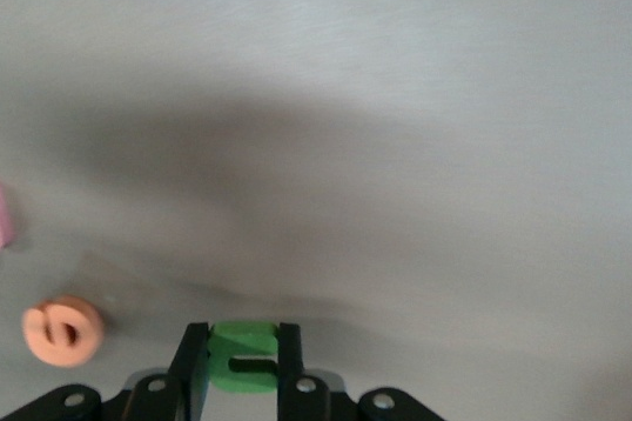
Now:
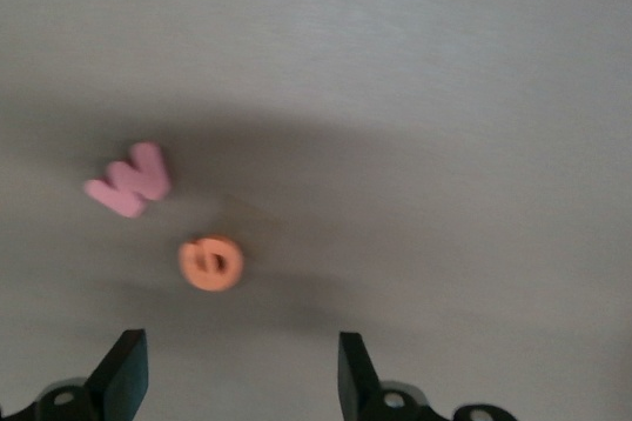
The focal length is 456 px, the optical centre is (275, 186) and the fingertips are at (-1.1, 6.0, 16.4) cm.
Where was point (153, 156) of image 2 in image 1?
out of view
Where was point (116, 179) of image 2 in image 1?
out of view
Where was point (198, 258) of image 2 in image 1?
[45, 327]
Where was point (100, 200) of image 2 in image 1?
out of view
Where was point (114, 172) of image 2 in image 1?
out of view
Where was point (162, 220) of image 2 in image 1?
[4, 276]
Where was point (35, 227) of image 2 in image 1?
out of view
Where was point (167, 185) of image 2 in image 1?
[8, 235]
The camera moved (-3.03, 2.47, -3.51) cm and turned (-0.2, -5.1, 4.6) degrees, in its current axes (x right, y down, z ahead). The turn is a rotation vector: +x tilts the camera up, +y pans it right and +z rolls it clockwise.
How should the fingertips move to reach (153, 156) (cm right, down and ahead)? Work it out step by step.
In image 1: out of view, so can't triangulate
Depth by eye ≈ 19.9 cm
Right of the camera = (x − centre x) × depth ÷ focal length = (153 − 275) × 19.9 ÷ 456 = -5.3 cm
Down from the camera = (y − centre y) × depth ÷ focal length = (156 − 186) × 19.9 ÷ 456 = -1.3 cm
Offset = (right, down, depth) − fingertips = (-5.3, -1.3, 19.9) − (-1.1, 6.0, 16.4) = (-4.2, -7.3, 3.5) cm
Between the fingers? no
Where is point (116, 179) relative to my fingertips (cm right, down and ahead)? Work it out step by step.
In image 1: out of view, so can't triangulate
Depth by eye ≈ 20.2 cm
Right of the camera = (x − centre x) × depth ÷ focal length = (116 − 275) × 20.2 ÷ 456 = -7.0 cm
Down from the camera = (y − centre y) × depth ÷ focal length = (179 − 186) × 20.2 ÷ 456 = -0.3 cm
Offset = (right, down, depth) − fingertips = (-7.0, -0.3, 20.2) − (-1.1, 6.0, 16.4) = (-5.9, -6.3, 3.8) cm
Between the fingers? no
